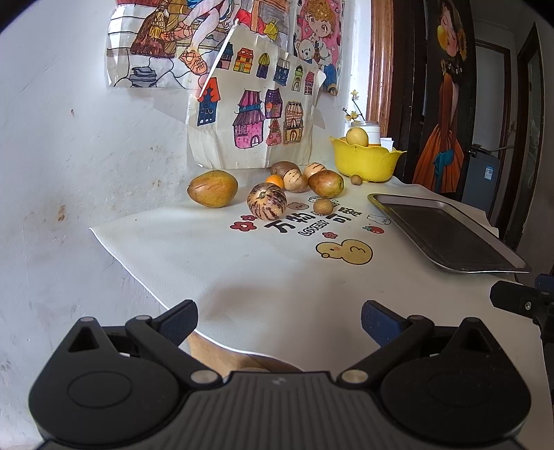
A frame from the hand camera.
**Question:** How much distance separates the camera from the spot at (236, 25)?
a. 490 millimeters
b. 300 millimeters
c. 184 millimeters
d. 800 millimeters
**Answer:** b.

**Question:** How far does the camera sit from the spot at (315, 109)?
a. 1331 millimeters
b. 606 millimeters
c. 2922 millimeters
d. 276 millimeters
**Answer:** b.

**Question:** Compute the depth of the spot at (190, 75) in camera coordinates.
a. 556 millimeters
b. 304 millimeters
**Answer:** b.

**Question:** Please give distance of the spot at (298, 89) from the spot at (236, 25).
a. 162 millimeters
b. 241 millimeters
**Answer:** b.

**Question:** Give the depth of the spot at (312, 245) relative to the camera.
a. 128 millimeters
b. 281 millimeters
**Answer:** b.

